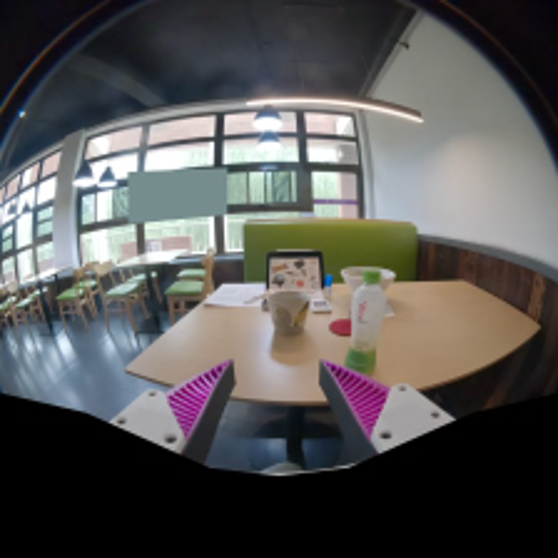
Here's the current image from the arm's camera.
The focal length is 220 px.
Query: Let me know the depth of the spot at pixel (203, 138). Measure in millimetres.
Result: Somewhere near 2833 mm.
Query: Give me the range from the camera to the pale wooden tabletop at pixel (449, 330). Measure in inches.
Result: Roughly 17.6 in.
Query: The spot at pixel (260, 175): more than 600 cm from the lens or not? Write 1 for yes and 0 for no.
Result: 0
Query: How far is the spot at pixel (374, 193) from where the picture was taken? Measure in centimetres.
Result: 273.4 cm, roughly.
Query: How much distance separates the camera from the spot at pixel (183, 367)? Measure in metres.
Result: I'd say 0.389 m.
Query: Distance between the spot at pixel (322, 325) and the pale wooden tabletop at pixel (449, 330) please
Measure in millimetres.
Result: roughly 374 mm
